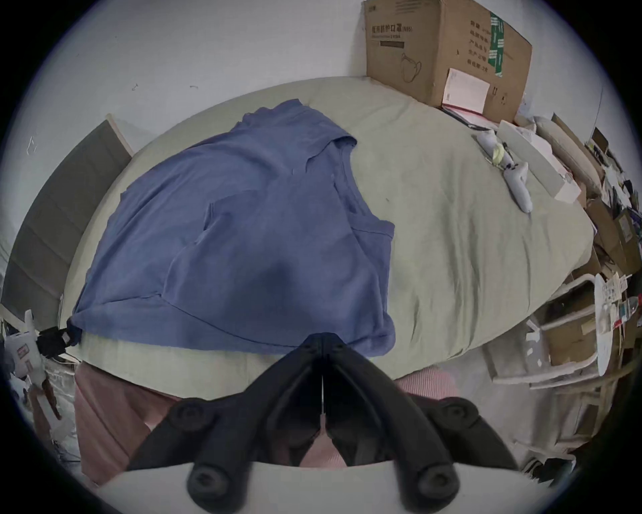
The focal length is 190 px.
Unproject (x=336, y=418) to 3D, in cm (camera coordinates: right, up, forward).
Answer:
(0.8, -8.1, 7.4)

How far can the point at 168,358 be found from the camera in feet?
0.470

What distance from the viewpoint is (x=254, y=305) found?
16.4cm

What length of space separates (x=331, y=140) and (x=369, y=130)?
4.11 inches

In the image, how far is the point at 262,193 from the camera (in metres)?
0.236

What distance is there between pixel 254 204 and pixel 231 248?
0.068 m

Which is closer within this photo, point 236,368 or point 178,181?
point 236,368

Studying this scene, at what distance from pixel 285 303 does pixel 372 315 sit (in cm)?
7.6

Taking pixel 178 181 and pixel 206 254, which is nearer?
pixel 206 254

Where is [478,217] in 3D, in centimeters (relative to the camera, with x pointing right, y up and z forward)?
(20.6, 5.2, 19.0)

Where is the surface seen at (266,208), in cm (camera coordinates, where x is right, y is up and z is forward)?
(-6.5, 5.8, 21.7)

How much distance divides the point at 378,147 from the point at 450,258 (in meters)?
0.212

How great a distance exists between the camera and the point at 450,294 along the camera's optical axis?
15.1cm

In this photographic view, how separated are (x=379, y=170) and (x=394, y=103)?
1.249 ft

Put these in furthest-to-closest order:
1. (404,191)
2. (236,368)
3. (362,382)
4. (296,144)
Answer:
(296,144) > (404,191) > (236,368) > (362,382)

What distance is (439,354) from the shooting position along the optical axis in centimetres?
13.0

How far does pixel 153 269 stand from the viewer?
203mm

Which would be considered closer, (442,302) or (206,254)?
(442,302)

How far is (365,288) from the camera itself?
157 mm

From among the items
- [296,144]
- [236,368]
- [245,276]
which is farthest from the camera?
[296,144]

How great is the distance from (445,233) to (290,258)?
0.170 m

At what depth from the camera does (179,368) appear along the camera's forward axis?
138mm

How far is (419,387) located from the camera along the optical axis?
0.118m
